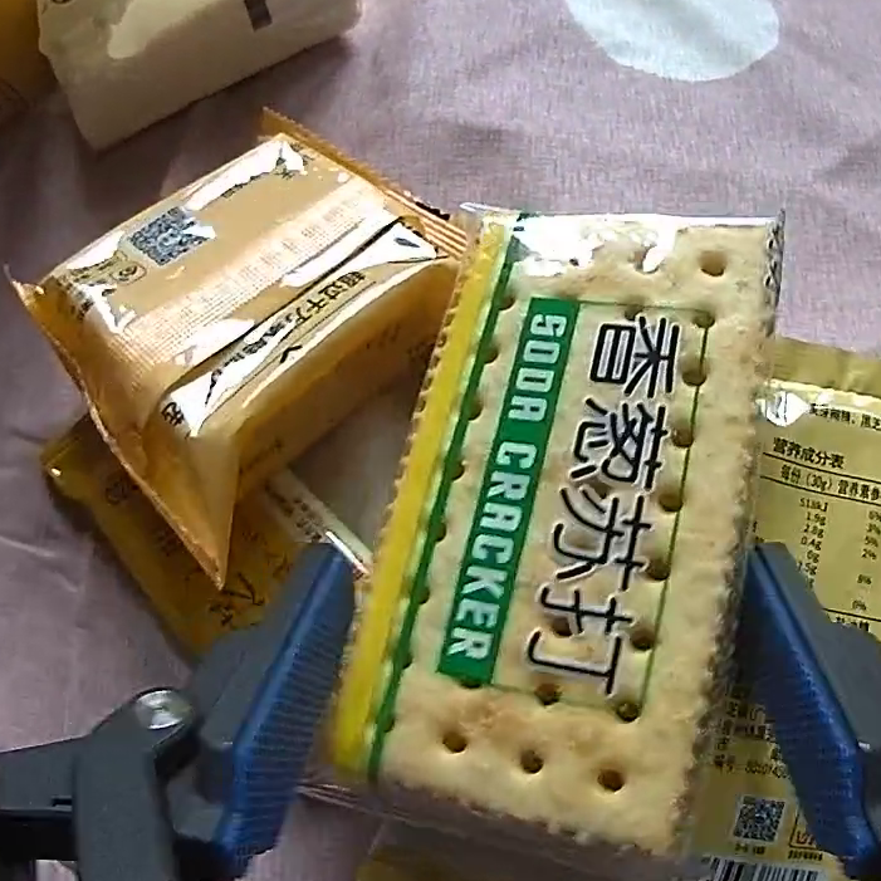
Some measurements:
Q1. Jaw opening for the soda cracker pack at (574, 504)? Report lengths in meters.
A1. 0.051 m

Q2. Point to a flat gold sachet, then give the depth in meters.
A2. (857, 504), 0.125 m

